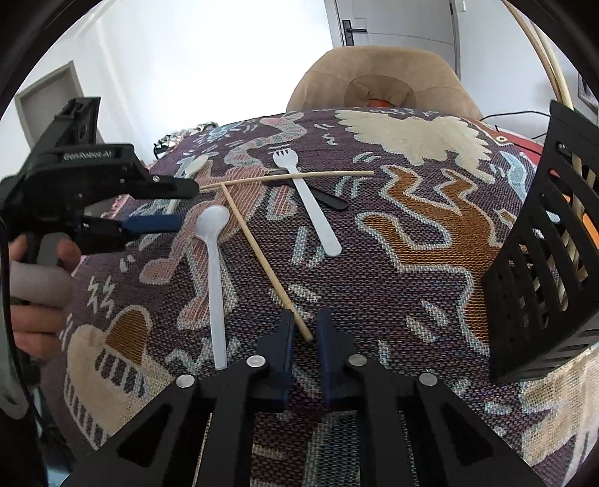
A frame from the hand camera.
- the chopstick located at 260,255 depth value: 160 mm
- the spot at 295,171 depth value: 226 mm
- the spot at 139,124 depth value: 1521 mm
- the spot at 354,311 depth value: 124 mm
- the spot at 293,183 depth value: 216 mm
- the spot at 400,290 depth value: 127 mm
